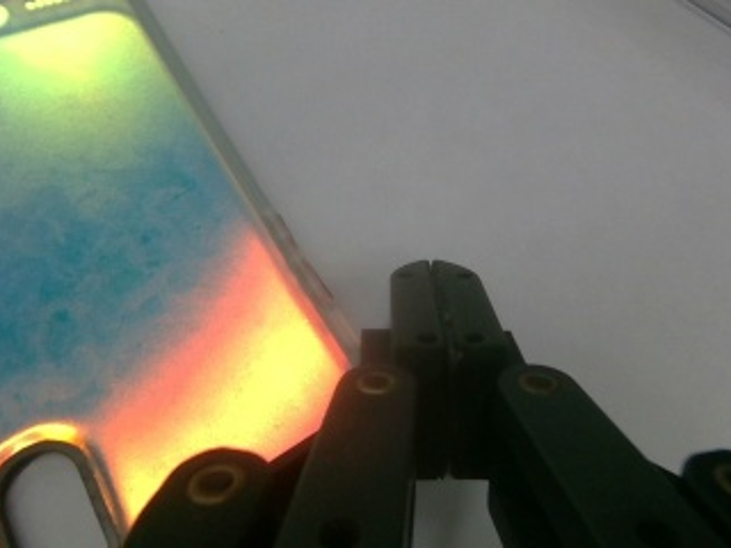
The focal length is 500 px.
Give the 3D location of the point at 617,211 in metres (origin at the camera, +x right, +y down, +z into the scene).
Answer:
(0.070, -0.017, 0.134)

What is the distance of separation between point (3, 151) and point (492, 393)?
121 millimetres

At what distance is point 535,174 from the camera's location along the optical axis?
135 millimetres

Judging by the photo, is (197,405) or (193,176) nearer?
(197,405)

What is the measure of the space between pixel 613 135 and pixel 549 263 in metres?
0.059

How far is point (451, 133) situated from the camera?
137mm

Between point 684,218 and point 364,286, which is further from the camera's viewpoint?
point 684,218

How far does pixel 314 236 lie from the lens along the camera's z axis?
11.9 centimetres

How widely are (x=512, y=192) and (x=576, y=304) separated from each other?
38mm

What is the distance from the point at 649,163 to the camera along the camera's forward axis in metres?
0.142

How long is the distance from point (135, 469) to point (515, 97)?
134 millimetres

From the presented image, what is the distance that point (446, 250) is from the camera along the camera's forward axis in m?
0.111

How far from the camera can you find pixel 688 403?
101mm

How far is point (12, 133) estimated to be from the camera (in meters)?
0.118

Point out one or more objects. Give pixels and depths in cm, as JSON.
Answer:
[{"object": "case", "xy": [92, 250], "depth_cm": 10.9}]

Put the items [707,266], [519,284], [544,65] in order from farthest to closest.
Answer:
[544,65], [707,266], [519,284]

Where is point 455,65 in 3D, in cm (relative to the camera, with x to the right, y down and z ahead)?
(2.7, -6.2, 14.7)

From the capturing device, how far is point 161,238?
10.9 cm
